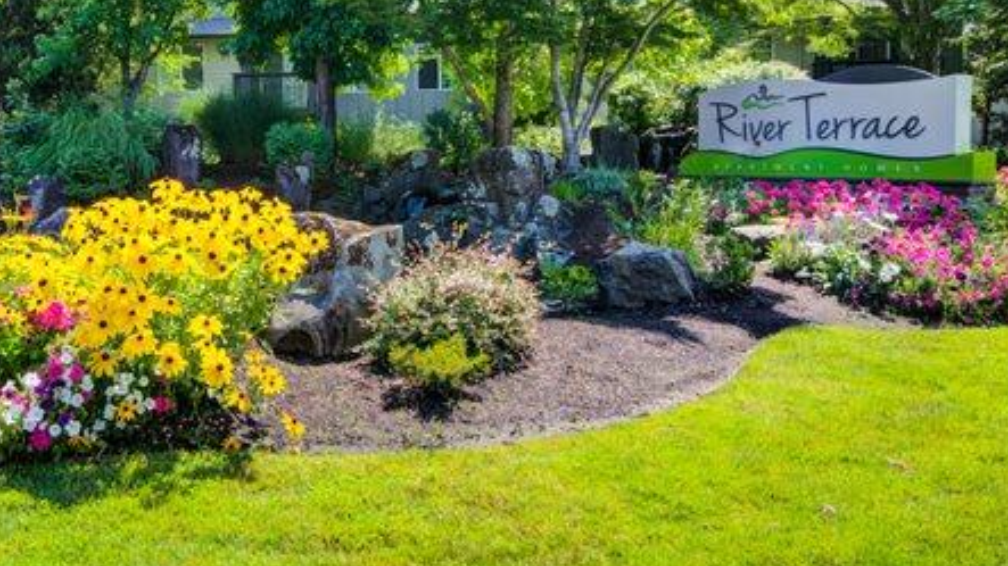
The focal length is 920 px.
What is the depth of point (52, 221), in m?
8.906
